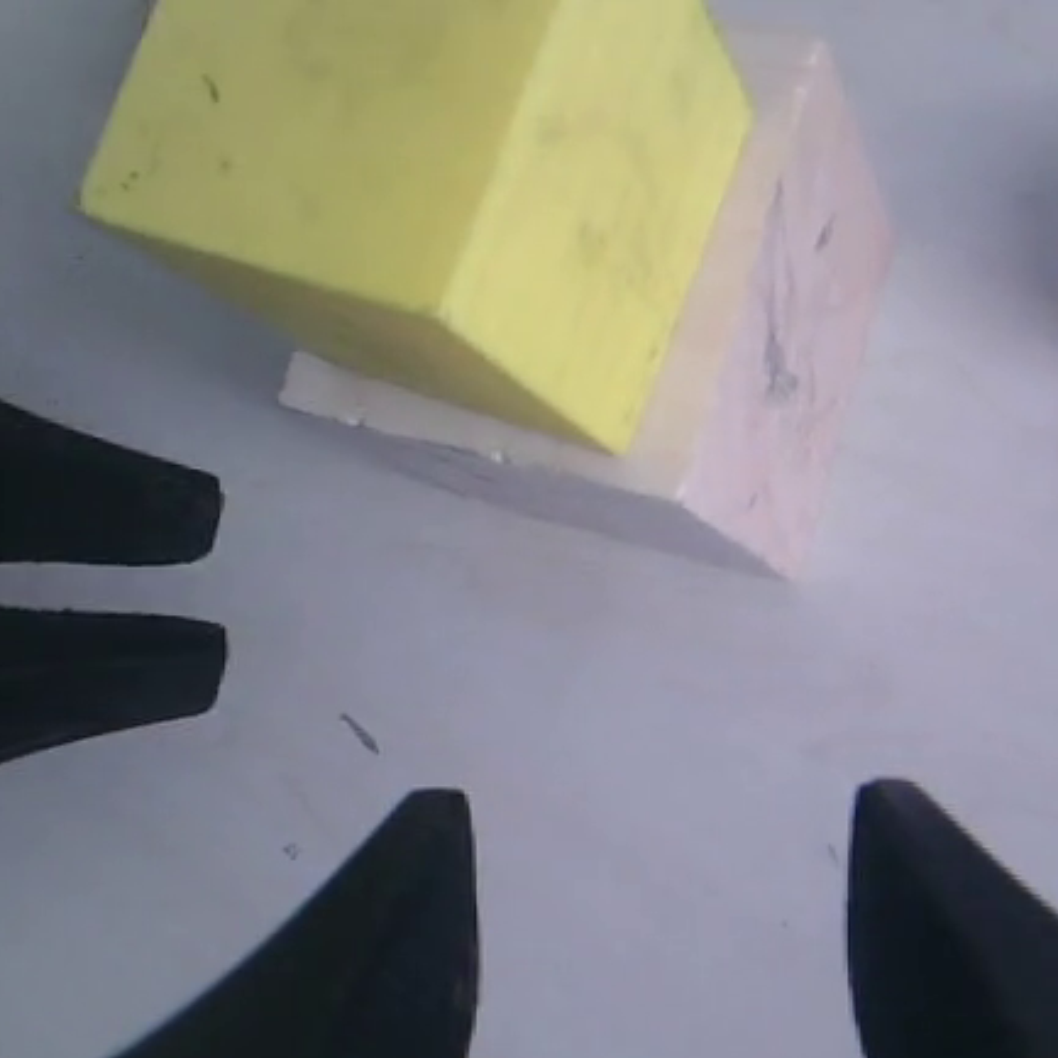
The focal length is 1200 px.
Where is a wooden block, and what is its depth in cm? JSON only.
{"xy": [463, 194], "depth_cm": 13.4}
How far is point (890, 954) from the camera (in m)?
0.102
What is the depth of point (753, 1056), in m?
0.244
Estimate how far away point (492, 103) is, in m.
0.134
